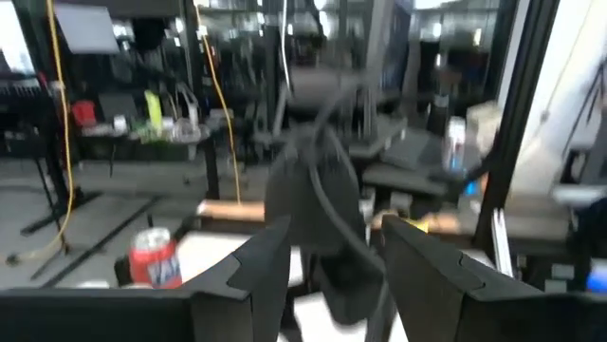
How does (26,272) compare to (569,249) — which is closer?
(569,249)

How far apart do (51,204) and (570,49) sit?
4.230 metres

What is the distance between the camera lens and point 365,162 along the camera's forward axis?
101.0 centimetres

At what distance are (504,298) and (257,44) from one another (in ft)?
10.936

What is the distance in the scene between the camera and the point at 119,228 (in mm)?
2228

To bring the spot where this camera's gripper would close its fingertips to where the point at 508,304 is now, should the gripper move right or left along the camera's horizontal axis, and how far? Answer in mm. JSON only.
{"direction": "right", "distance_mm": 22}

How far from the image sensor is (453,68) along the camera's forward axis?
312.0 cm

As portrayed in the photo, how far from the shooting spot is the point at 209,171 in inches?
89.39

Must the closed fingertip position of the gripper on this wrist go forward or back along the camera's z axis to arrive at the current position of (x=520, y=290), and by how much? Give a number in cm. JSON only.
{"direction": "back", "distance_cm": 5.2}

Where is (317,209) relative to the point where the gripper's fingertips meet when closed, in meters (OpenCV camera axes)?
(-0.004, 0.002, 0.072)

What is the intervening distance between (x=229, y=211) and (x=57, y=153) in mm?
2129

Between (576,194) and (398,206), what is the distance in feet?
2.515

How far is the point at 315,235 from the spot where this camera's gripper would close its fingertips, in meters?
0.079

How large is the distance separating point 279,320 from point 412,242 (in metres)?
0.042

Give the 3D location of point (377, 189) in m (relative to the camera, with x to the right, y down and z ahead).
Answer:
(0.227, 0.049, 0.973)

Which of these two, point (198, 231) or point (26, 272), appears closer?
point (198, 231)

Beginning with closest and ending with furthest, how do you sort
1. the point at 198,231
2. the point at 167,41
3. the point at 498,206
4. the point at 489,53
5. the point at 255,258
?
1. the point at 255,258
2. the point at 498,206
3. the point at 198,231
4. the point at 167,41
5. the point at 489,53

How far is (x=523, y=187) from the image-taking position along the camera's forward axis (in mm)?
2974

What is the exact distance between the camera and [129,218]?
2342 mm

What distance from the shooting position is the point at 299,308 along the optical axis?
21.12 inches

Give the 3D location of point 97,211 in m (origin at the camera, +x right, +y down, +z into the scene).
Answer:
(-1.683, 0.301, 2.447)

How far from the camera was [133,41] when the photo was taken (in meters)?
2.684

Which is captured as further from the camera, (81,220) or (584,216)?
(81,220)

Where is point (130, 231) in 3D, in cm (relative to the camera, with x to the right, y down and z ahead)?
(-126.2, 41.1, 218.6)

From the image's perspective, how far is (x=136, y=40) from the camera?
268.2 cm

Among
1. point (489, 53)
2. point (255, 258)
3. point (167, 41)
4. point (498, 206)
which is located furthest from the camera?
point (489, 53)

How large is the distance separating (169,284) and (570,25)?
335.6cm
